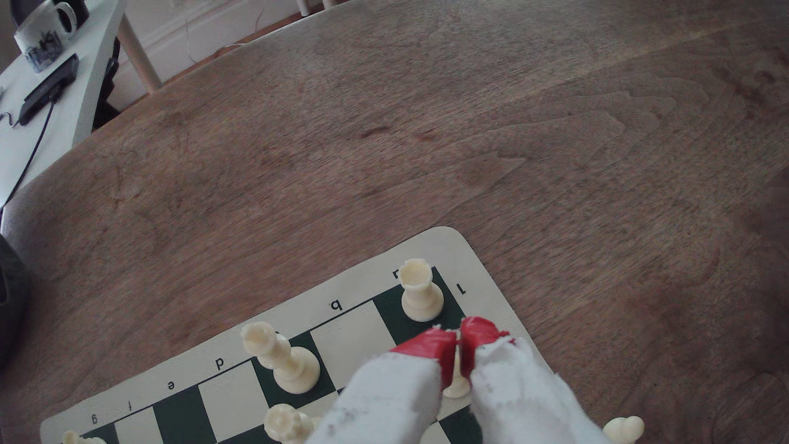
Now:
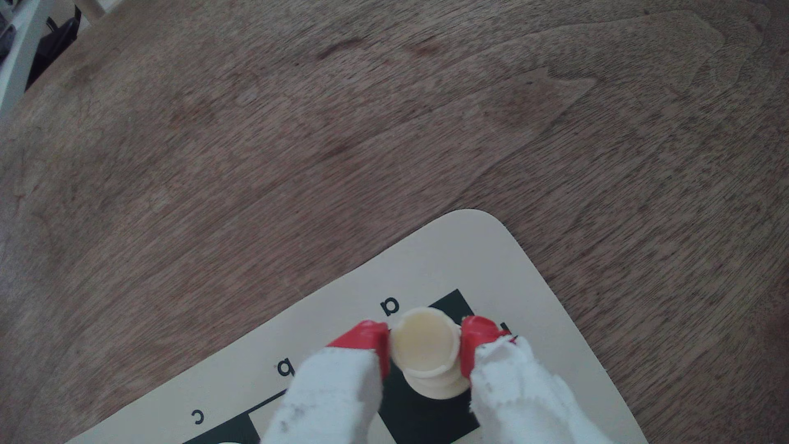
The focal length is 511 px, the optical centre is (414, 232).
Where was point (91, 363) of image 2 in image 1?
[191, 309]
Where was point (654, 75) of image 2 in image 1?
[564, 155]
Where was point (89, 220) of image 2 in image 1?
[195, 221]
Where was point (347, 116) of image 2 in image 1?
[379, 173]
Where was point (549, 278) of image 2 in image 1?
[485, 263]
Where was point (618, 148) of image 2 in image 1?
[533, 197]
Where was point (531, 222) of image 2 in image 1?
[477, 235]
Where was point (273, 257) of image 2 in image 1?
[332, 247]
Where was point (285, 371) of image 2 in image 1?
[335, 307]
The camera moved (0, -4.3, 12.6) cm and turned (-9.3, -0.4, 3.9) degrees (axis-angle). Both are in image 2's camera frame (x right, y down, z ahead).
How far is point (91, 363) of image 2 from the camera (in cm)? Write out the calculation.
In image 1: (191, 309)
Lens distortion: too large to triangulate
Estimated depth ≈ 15.7 cm
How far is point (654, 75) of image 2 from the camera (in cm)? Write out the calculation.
In image 1: (564, 155)
Lens distortion: too large to triangulate
Estimated depth ≈ 16.3 cm
